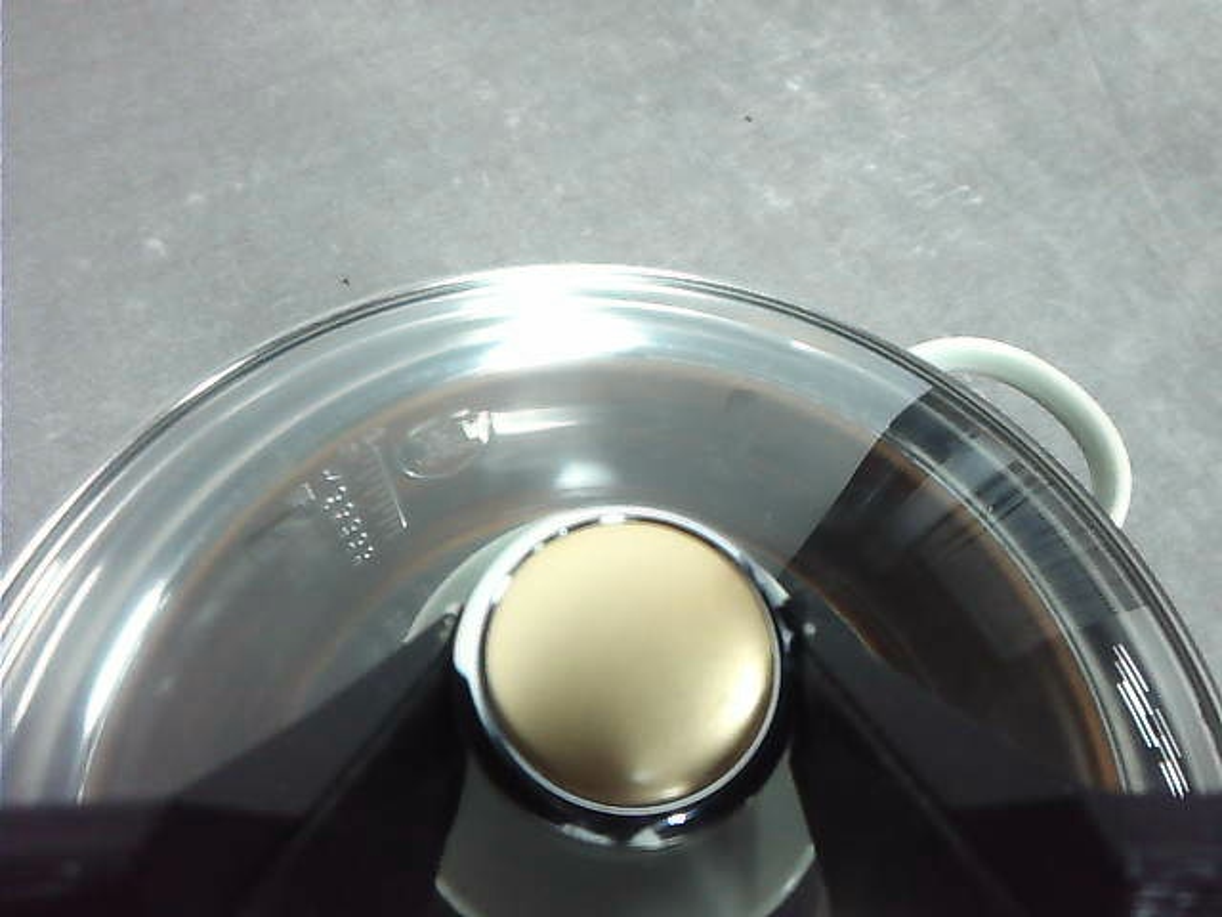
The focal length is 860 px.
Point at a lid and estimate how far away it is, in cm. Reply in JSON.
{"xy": [270, 539], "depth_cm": 20.3}
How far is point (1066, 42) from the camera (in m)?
0.482
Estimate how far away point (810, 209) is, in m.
0.415
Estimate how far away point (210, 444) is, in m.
0.196
